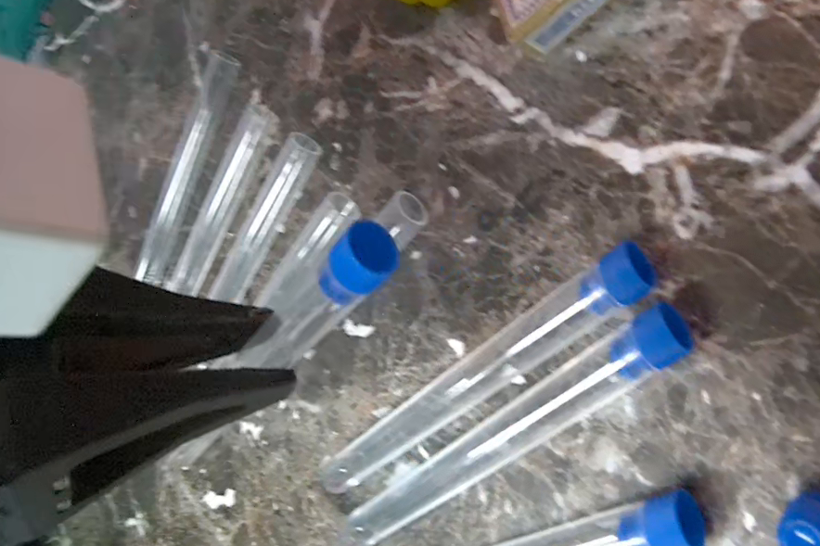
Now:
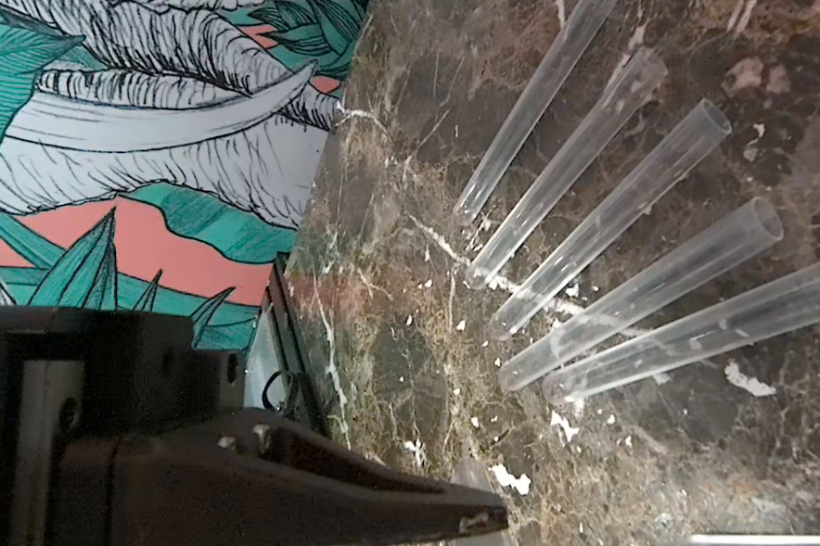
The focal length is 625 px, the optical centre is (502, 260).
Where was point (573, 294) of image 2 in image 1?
hidden
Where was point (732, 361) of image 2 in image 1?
[347, 319]
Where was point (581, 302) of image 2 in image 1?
hidden
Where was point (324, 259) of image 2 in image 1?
hidden
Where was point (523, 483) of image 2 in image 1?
[229, 496]
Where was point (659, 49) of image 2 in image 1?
[270, 104]
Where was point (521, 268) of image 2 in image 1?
hidden
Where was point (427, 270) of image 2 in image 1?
hidden
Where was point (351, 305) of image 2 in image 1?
hidden
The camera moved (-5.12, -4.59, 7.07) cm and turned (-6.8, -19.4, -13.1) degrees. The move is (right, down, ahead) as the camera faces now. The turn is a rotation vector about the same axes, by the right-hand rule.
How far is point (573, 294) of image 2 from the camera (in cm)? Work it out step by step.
Same point in image 1: hidden, so can't triangulate
Depth by eye ~ 28.4 cm
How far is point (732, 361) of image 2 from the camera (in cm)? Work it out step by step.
Same point in image 1: (347, 319)
Lens distortion: small
Without the rotation = (347, 319) rotated by (6.8, 19.4, 13.1) degrees = (560, 232)
Shift in x = 560 - 732 = -172 px
Pixels from centre = 560 - 502 = 58 px
Depth = (focal length * move right - pixels from centre * move ahead) / shift = (625 * (-5.12) - 58 * 7.07) / (-172) = (-3200 - 410.06) / (-172) = -3610.06 / (-172) = 21.0 cm
